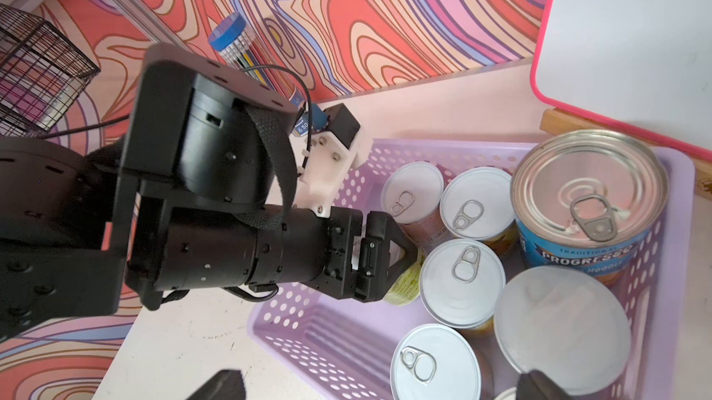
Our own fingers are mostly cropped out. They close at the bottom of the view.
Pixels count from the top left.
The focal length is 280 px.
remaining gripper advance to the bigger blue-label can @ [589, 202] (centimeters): 11.3
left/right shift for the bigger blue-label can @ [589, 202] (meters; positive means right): 0.135
